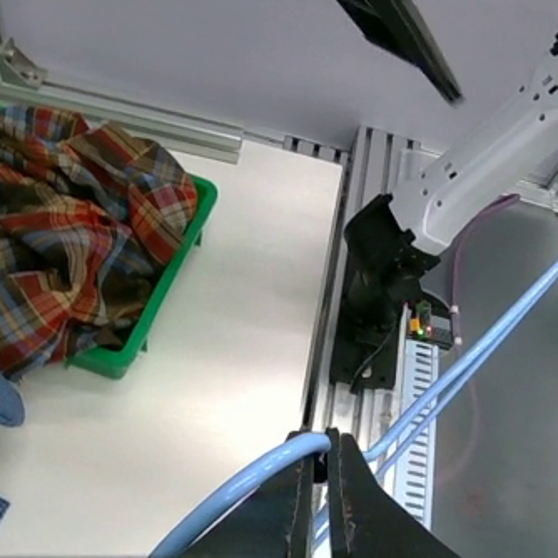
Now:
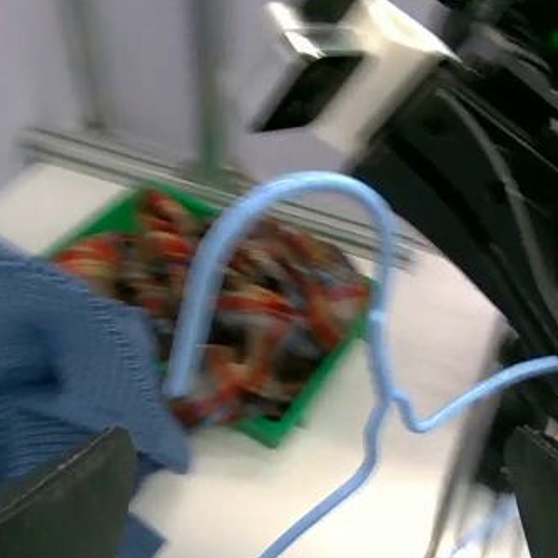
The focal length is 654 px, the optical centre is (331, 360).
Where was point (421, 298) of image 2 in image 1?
[252, 191]
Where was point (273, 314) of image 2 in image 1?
[93, 229]
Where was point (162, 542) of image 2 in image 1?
[4, 505]
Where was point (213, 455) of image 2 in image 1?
[46, 398]
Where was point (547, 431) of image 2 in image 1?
[399, 320]
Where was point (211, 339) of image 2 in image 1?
[22, 266]
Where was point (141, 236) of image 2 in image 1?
out of view
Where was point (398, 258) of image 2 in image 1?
[222, 149]
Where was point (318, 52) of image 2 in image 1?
moved
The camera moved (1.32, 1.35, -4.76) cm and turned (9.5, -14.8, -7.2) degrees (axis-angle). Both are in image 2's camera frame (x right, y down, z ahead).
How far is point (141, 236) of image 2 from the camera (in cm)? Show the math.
In image 1: out of view, so can't triangulate
Depth by eye ≈ 74.9 cm
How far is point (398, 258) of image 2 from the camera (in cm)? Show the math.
In image 1: (222, 149)
Lens distortion: small
With the camera's turn undone = (222, 149) rotated by (-9.5, 14.8, 7.2) degrees = (412, 264)
Parallax in x = 412 - 398 = 14 px
Pixels from centre = 412 - 331 = 81 px
Depth = (focal length · move right - pixels from centre · move ahead) / parallax = (654 · 1.32 - 81 · (-4.76)) / 14 = (863.28 - (-385.56)) / 14 = 1248.84 / 14 = 89.2 cm
